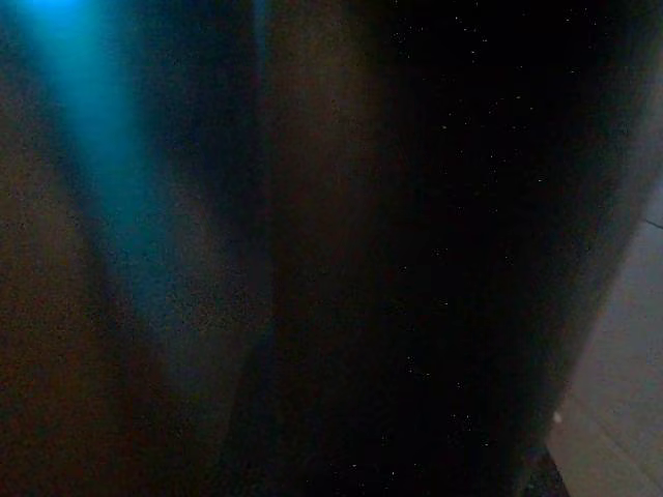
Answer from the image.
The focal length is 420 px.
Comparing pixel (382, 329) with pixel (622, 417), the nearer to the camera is pixel (382, 329).
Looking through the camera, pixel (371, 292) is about 0.084 metres away.
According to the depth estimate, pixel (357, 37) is 0.096 metres from the camera.
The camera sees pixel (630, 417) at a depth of 0.415 metres.
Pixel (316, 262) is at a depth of 0.085 metres.
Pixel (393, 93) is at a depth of 0.101 metres.
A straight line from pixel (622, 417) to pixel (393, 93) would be 0.473 metres long.
